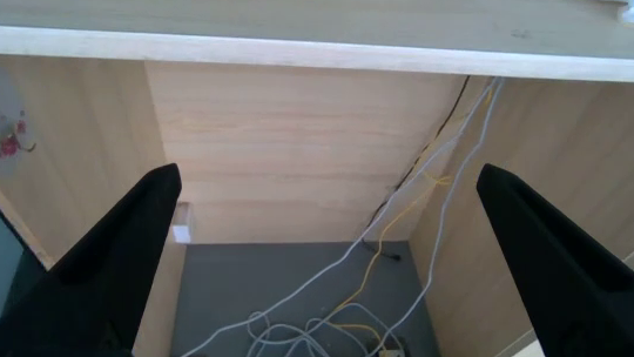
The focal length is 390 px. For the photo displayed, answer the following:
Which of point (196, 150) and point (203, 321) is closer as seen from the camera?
point (196, 150)

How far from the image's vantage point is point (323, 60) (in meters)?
0.269

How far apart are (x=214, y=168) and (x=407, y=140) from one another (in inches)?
20.60

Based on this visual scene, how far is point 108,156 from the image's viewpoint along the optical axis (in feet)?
2.087

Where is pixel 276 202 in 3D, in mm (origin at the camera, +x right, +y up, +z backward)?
(-117, -76, -1172)

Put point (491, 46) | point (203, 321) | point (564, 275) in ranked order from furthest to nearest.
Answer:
point (203, 321) → point (491, 46) → point (564, 275)

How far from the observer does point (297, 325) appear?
1146 millimetres

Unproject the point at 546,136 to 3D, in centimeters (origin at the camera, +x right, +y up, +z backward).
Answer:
(44.6, 7.9, -76.8)

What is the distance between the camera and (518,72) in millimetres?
291

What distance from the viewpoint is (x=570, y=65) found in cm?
29.4

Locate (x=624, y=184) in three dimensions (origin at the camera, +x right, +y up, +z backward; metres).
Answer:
(0.474, -0.010, -0.613)

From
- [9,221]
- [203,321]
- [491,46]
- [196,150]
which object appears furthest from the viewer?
[203,321]

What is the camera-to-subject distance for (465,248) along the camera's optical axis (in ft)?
3.370

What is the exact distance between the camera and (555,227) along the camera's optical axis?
10.1 centimetres

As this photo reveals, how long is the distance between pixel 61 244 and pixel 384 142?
2.535 feet

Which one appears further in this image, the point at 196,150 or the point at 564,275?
the point at 196,150

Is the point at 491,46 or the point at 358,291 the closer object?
the point at 491,46

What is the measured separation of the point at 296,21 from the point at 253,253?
42.58 inches

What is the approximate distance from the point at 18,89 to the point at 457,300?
1049mm

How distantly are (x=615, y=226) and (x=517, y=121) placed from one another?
30.2cm

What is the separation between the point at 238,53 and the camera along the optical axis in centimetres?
26.0

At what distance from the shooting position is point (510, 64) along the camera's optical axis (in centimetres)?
28.7

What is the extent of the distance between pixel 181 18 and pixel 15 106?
0.262 m
